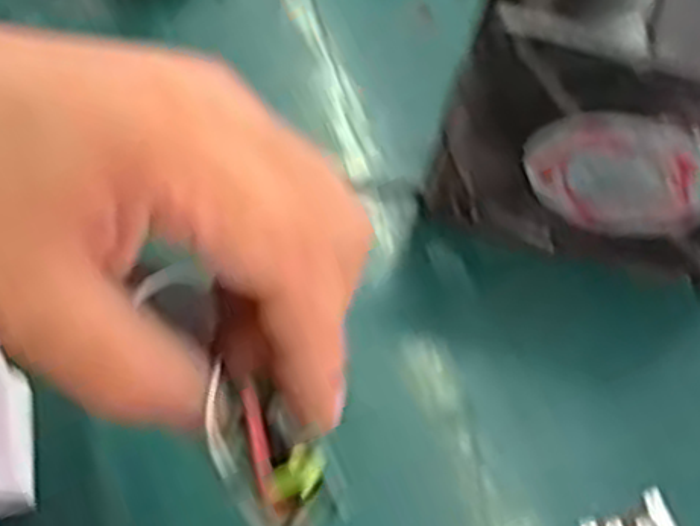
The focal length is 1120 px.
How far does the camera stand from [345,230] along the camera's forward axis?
244mm

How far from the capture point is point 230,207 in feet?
0.722

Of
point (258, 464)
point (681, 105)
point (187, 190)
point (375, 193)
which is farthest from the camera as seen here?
point (375, 193)

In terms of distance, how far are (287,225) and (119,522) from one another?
7.54 inches

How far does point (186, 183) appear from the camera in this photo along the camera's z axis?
0.715 ft

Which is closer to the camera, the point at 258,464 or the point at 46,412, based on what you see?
the point at 258,464

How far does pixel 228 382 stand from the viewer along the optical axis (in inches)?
9.93

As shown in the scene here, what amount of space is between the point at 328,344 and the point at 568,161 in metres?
0.172

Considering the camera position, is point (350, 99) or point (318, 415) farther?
point (350, 99)

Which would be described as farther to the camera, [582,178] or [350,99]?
[350,99]

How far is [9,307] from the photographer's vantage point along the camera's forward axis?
0.736 ft

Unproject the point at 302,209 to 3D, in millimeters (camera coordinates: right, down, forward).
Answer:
(-10, -11, 231)

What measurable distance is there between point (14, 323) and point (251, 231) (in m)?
0.053

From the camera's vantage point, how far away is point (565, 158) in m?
0.382

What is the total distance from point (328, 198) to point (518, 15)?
123 mm

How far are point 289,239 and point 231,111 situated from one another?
29mm

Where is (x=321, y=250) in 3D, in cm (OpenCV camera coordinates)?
(-0.6, -0.3, 23.4)

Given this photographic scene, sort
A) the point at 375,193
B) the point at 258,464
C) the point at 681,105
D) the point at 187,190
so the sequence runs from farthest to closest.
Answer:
the point at 375,193, the point at 681,105, the point at 258,464, the point at 187,190

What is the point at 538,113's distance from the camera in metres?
0.388

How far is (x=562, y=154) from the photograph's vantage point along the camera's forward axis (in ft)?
1.250

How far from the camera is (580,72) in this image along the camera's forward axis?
36.9cm

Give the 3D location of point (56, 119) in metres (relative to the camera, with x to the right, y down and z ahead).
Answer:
(-0.059, -0.029, 0.222)
